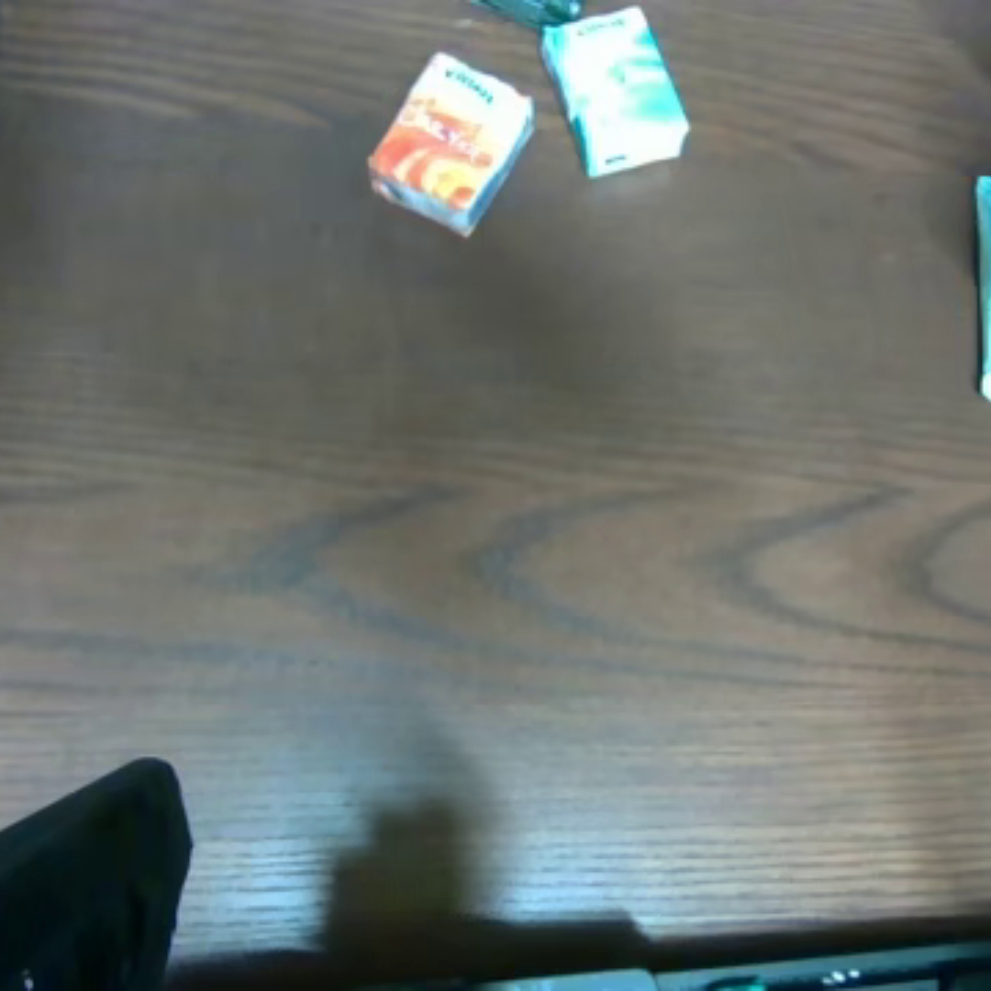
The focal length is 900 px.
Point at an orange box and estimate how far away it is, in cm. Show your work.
Location: (458, 133)
Endpoints: (413, 208), (491, 78)
Size in the image = √((491 − 413)² + (208 − 78)²) = 152 px
Actual size ≈ 7.5 cm
Depth = focal length × actual size ÷ size in the image = 900 × 7.5 ÷ 152 = 44.4 cm
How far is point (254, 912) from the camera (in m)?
0.362
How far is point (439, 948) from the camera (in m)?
0.372
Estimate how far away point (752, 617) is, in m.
0.426
